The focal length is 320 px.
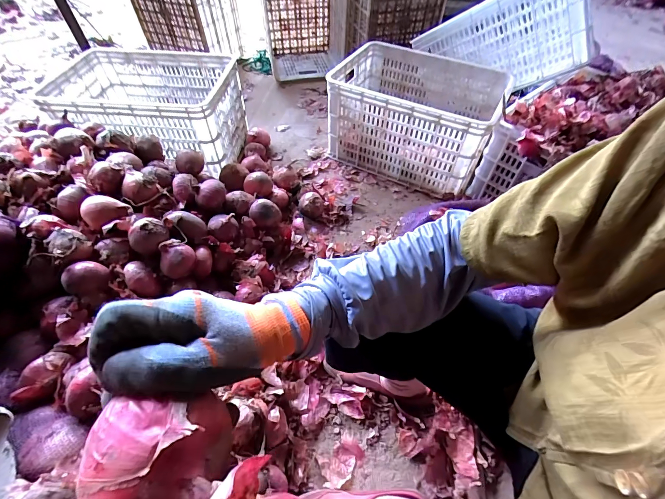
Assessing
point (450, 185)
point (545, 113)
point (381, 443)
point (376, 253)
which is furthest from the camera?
point (450, 185)

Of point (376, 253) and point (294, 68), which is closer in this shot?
point (376, 253)

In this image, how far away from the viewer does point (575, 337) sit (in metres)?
0.260

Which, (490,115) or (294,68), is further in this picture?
(294,68)

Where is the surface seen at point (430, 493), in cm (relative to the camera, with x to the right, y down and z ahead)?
(18.4, 45.6, 59.9)

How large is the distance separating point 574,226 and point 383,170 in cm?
97.8

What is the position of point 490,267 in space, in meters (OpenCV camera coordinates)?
(0.146, 0.016, 0.295)

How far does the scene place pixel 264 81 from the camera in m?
1.744

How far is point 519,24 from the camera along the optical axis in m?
1.012

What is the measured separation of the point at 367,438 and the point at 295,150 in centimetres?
100.6

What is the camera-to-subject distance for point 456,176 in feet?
3.322

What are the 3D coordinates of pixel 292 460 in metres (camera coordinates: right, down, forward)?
(-0.077, 0.408, 0.619)

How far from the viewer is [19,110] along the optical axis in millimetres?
1468

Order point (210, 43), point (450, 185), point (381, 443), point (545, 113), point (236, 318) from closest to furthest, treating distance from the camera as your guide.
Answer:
point (236, 318) < point (381, 443) < point (545, 113) < point (450, 185) < point (210, 43)

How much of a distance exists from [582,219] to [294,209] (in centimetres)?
89.5

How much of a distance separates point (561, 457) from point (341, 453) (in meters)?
0.469

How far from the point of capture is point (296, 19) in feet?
5.969

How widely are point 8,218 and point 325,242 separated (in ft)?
2.376

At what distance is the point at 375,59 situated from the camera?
1189 mm

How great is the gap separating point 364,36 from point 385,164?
2.243ft

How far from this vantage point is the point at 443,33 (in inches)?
42.09

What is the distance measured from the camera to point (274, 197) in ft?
3.321

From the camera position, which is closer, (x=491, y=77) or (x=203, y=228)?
(x=203, y=228)
